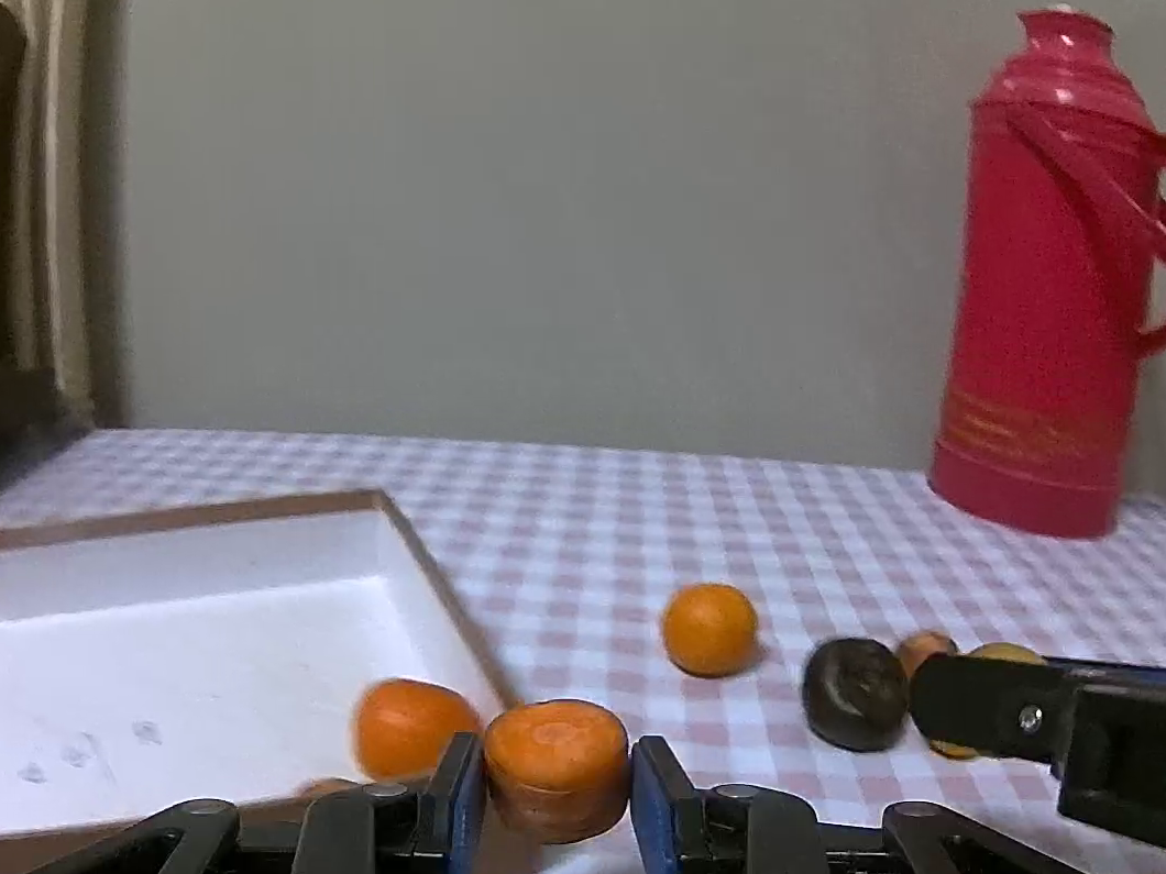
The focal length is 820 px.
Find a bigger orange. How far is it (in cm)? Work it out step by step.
Position in the image: (404, 722)
Edges: (358, 761), (450, 690)
Apparent size = √((450 - 358)² + (761 - 690)²) = 116 px
Real size ≈ 3.5 cm
Depth = focal length · real size / apparent size = 820 · 3.5 / 116 = 24.7 cm
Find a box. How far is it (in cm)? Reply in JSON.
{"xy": [141, 663], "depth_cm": 30.3}
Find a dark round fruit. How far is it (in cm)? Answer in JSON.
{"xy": [856, 683], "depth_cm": 27.6}
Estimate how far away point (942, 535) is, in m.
0.476
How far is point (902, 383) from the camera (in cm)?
60.0
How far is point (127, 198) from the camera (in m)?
0.604
